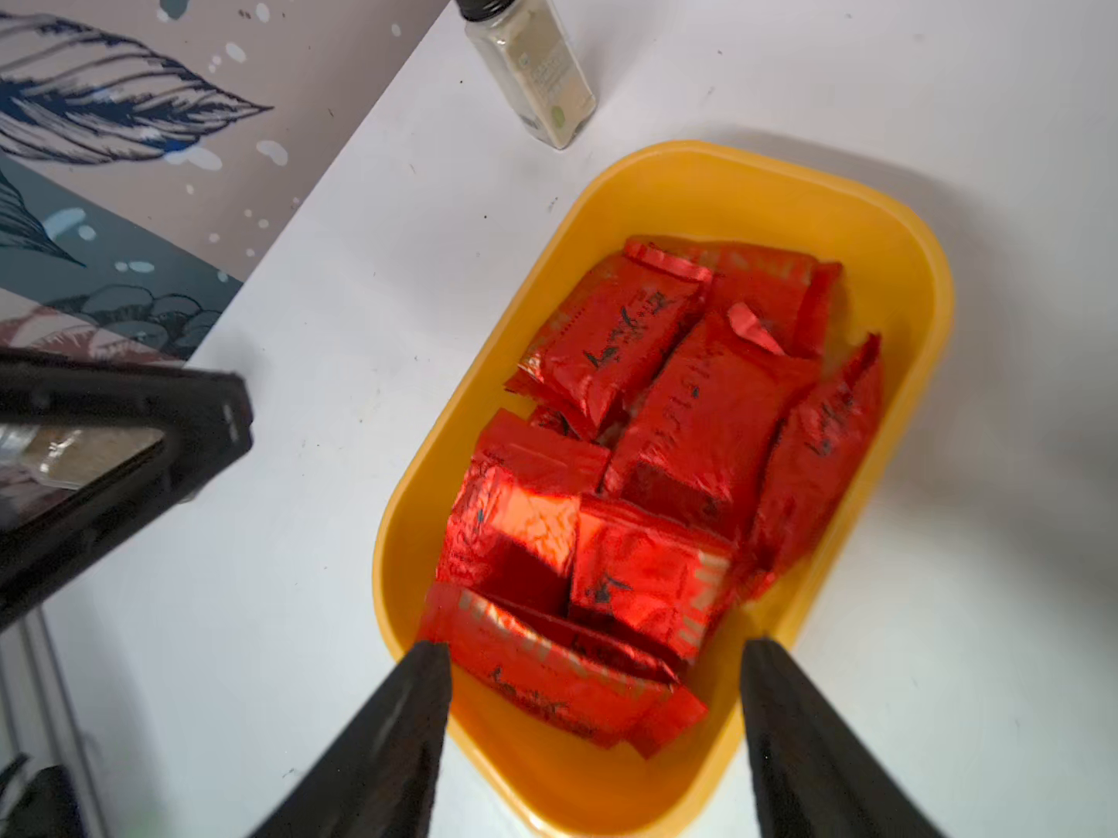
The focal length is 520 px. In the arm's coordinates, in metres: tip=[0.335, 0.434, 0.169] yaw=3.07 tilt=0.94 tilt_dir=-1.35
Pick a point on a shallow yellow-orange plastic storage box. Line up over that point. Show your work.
Shallow yellow-orange plastic storage box: at (683, 189)
Going straight down, the gripper lands at: (702, 645)
Gap right in the picture: about 0.008 m (measured in the arm's xy plane; from this camera angle, the point appears left of the landing spot)
Gap up in the picture: about 0.181 m
Picture right, in the arm's axes = (cos(yaw), sin(yaw)) = (cos(3.07), sin(3.07)) = (-0.997, 0.072)
Picture up, in the arm's axes = (-sin(yaw), cos(yaw)) = (-0.072, -0.997)
Move = gap right * picture right + gap up * picture up = 0.008 * (-0.997, 0.072) + 0.181 * (-0.072, -0.997) = (-0.021, -0.180) m
Target = tip + move = (0.335, 0.434) + (-0.021, -0.180) = (0.314, 0.254) m
Length of the move = sqrt((-0.021)^2 + (-0.180)^2) = 0.181 m
Lined up before moving (within 0.02 m)? 0.181 >= 0.02, so no
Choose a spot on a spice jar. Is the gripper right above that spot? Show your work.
Spice jar: at (512, 28)
Going straight down, the gripper lands at: (702, 645)
Gap right in the picture: about -0.070 m
Gap up in the picture: about 0.279 m
Picture right, in the arm's axes = (cos(yaw), sin(yaw)) = (cos(3.07), sin(3.07)) = (-0.997, 0.072)
Picture up, in the arm's axes = (-sin(yaw), cos(yaw)) = (-0.072, -0.997)
Move = gap right * picture right + gap up * picture up = -0.070 * (-0.997, 0.072) + 0.279 * (-0.072, -0.997) = (0.050, -0.283) m
Target = tip + move = (0.335, 0.434) + (0.050, -0.283) = (0.385, 0.151) m
Length of the move = sqrt(0.050^2 + (-0.283)^2) = 0.287 m
Lined up (within 0.02 m)? 0.287 >= 0.02, so no
